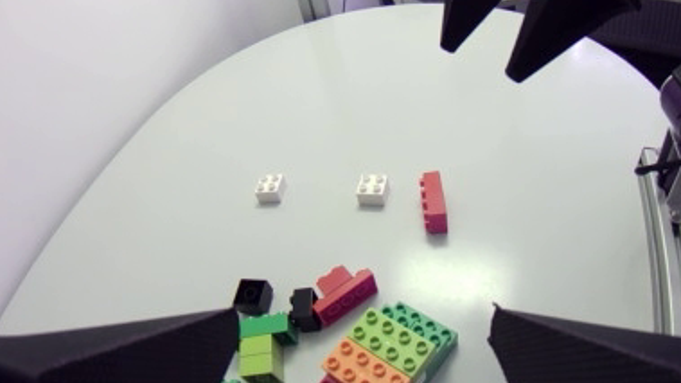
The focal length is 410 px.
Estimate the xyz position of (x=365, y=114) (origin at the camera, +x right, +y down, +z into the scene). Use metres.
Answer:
(0.037, -0.115, 0.602)

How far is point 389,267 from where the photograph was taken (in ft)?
1.33

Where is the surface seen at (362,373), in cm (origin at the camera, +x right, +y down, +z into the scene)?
(1.5, 13.1, 27.6)

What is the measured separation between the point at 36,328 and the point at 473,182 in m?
0.64

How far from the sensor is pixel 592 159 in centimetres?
44.1

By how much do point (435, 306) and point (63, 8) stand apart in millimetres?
787

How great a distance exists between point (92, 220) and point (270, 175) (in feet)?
1.08

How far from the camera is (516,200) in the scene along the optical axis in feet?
1.40

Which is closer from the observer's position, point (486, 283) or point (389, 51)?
point (486, 283)

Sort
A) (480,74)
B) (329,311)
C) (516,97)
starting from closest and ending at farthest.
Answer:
(329,311)
(516,97)
(480,74)

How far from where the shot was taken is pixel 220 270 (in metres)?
0.45

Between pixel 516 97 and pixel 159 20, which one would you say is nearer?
pixel 516 97

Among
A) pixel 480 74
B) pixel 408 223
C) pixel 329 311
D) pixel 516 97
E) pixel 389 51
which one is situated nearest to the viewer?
pixel 329 311

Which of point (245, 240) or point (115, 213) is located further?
point (115, 213)

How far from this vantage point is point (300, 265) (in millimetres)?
432

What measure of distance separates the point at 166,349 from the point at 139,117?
2.792ft

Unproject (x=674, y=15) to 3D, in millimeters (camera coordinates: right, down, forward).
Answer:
(1586, -883, 1334)

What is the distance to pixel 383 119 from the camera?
22.96 inches

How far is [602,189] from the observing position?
405 mm

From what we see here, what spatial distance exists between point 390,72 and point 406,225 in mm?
338

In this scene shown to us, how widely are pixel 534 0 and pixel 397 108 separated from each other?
0.43 m

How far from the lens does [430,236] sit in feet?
1.38

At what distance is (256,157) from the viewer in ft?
1.93
